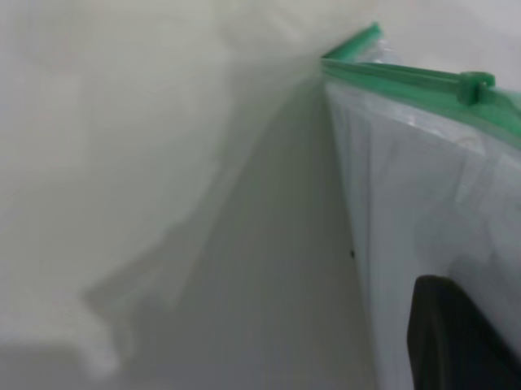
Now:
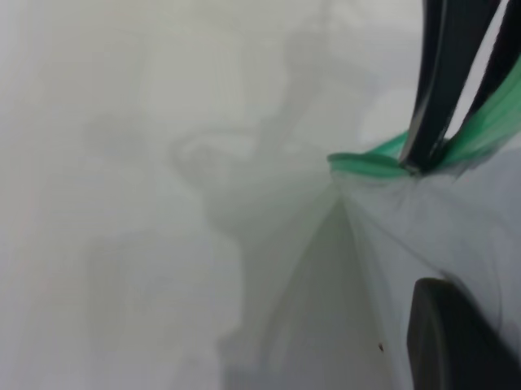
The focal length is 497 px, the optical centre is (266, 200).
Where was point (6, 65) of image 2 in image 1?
out of view
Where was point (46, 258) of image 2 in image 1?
[40, 27]
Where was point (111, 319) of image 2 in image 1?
[93, 120]
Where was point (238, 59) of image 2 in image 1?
out of view
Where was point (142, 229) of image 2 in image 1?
[152, 47]
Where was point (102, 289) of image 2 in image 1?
[92, 86]
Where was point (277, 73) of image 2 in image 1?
out of view
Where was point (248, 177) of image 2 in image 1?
[274, 49]
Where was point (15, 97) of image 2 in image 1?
out of view
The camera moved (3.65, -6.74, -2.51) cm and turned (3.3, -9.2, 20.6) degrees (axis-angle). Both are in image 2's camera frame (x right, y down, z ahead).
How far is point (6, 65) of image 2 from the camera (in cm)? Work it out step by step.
Same point in image 1: out of view, so can't triangulate
Estimated depth ≈ 34.7 cm
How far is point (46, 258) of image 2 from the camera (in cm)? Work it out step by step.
Same point in image 1: (40, 27)
Lens distortion: small
Without the rotation = (40, 27) rotated by (-3.3, 9.2, -20.6) degrees = (94, 137)
Disparity in y = 137 - 258 = -121 px
Pixels from centre = 137 - 200 = -63 px
Depth = (focal length * move down - pixels from centre * move ahead) / disparity = (497 * (-6.74) - (-63) * (-2.51)) / (-121) = (-3349.78 - 158.13) / (-121) = -3507.91 / (-121) = 29.0 cm
